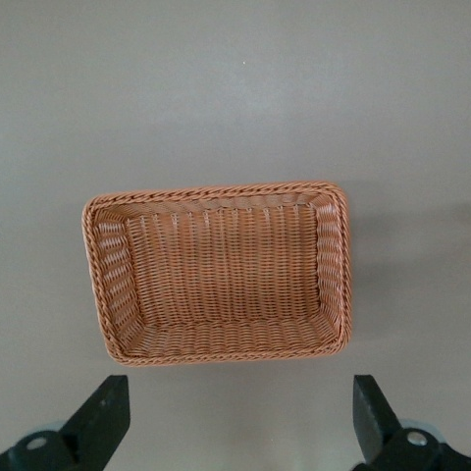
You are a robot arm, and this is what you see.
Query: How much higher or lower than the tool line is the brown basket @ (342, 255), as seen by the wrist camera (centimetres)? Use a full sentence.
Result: Viewed through the wrist-mounted camera, the brown basket is displaced vertically from the gripper's boresight by 1.2 cm up.
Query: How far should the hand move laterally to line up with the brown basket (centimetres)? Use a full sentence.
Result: Measured sideways from the fingers, the position of the brown basket is 11.0 cm right.
